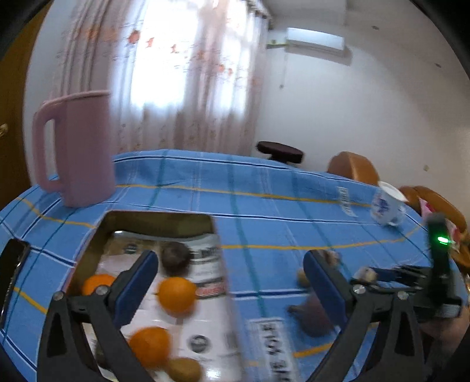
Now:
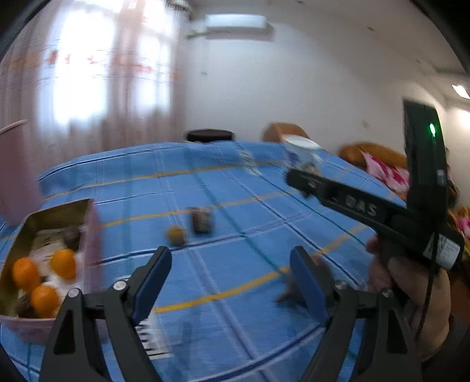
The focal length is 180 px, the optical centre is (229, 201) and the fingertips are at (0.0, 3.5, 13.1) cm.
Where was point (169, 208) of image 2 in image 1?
[289, 241]
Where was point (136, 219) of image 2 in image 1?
[256, 248]
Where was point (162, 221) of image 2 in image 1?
[285, 256]
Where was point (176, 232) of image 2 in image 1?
[302, 272]
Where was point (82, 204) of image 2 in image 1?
[200, 218]
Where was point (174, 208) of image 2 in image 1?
[293, 242]
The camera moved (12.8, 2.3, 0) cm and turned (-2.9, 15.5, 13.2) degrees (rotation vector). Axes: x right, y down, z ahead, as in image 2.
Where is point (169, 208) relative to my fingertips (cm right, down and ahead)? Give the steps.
Same point in image 1: (289, 241)
Lens distortion: too large to triangulate
Estimated depth ≈ 28.5 cm
Right of the camera ≈ -9.9 cm
Down from the camera ≈ 1.2 cm
Offset = (right, down, depth) − fingertips = (-9.9, 1.2, 28.5) − (0.0, 3.5, 13.1) = (-9.9, -2.3, 15.4) cm
Between the fingers? no
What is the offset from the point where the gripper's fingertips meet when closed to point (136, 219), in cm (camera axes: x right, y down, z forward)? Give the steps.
Same point in image 1: (256, 248)
Lens distortion: too large to triangulate
Estimated depth ≈ 25.1 cm
Right of the camera ≈ -14.5 cm
Down from the camera ≈ 2.9 cm
Offset = (right, down, depth) − fingertips = (-14.5, 2.9, 25.1) − (0.0, 3.5, 13.1) = (-14.5, -0.6, 12.0) cm
Between the fingers? no
